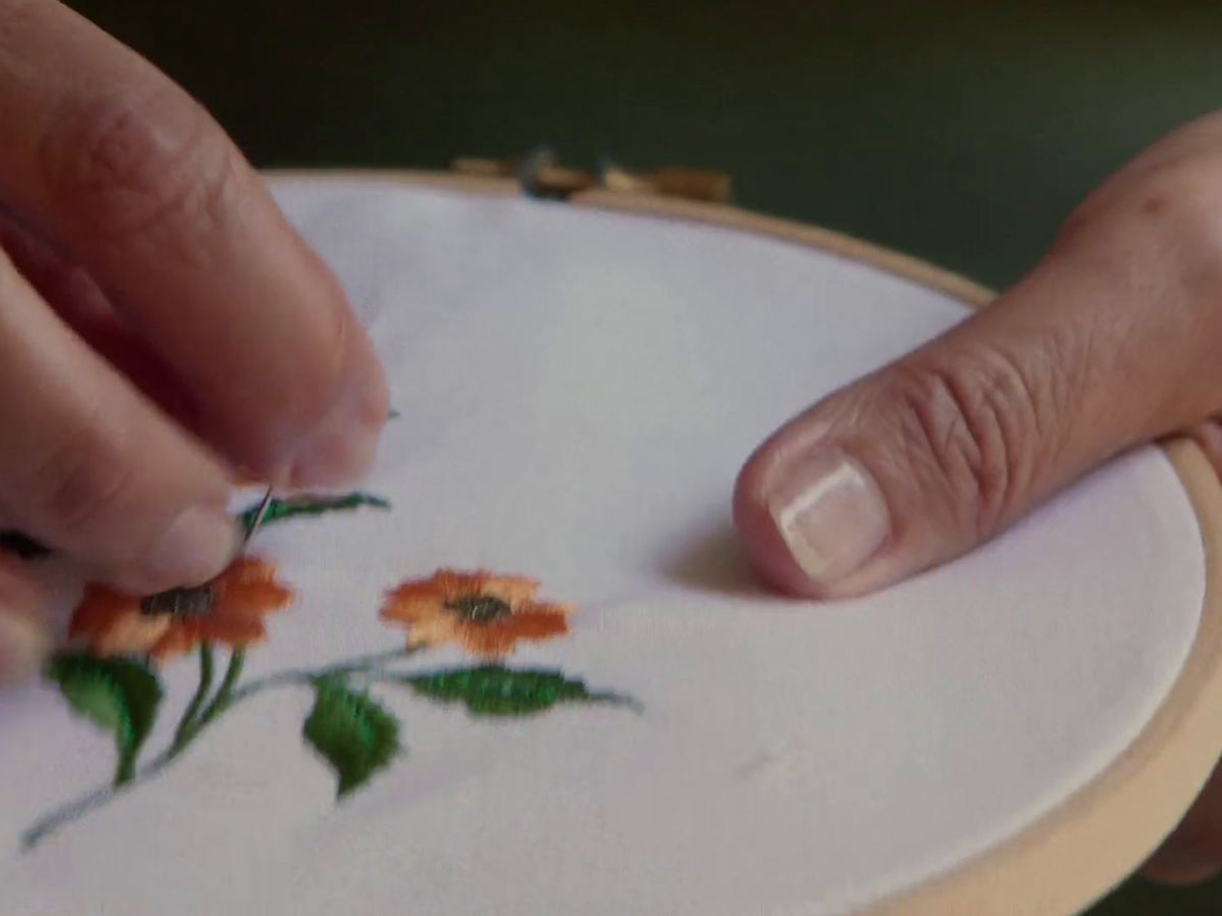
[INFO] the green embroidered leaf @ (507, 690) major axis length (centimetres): 2.5
